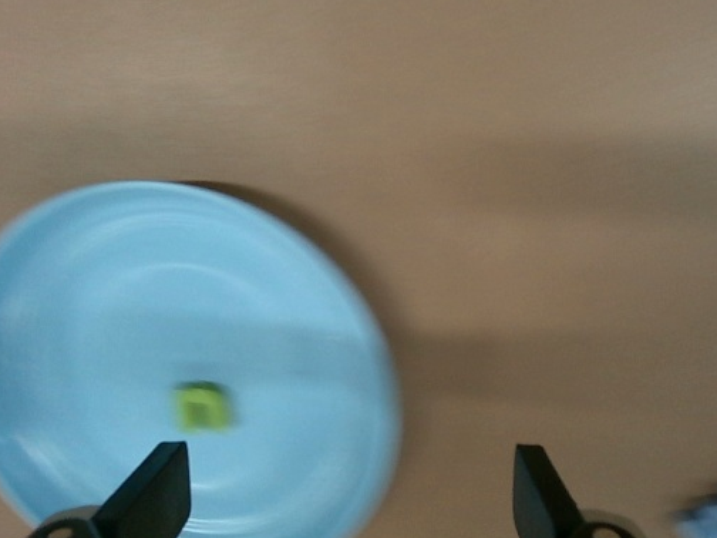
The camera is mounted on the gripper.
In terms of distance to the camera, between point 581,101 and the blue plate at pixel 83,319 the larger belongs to the blue plate at pixel 83,319.
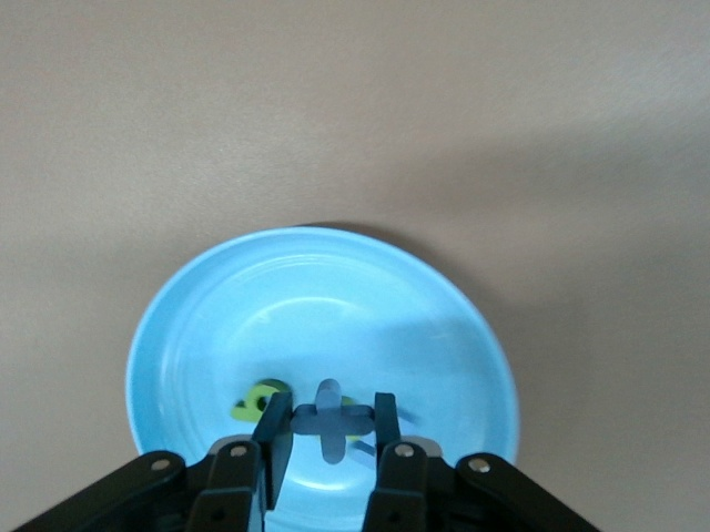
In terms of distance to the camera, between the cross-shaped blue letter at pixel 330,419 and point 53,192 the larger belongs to point 53,192.
